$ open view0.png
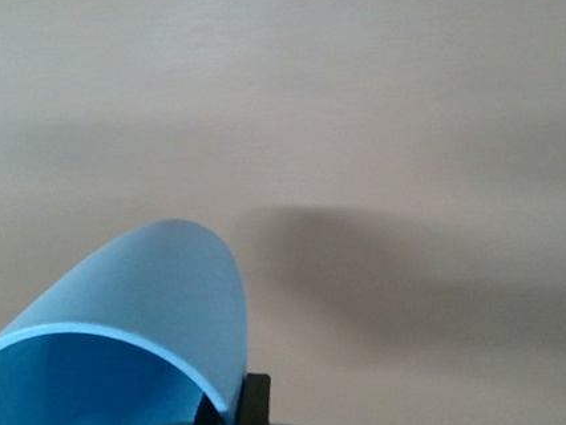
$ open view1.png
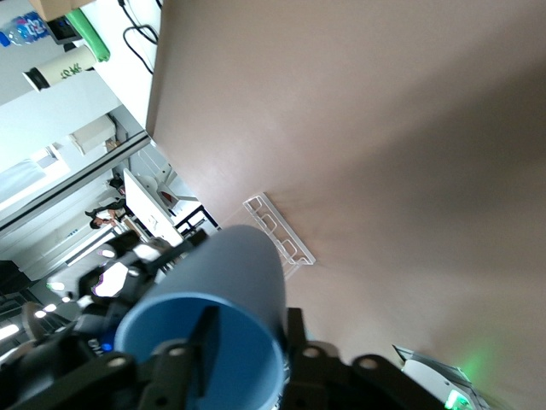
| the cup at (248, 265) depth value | 167 mm |
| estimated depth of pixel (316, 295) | 998 mm |
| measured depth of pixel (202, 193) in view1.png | 1168 mm |
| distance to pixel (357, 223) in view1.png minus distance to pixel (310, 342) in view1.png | 480 mm |
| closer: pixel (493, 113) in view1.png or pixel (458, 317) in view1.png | pixel (493, 113) in view1.png |
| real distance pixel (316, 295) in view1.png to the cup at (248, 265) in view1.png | 876 mm |
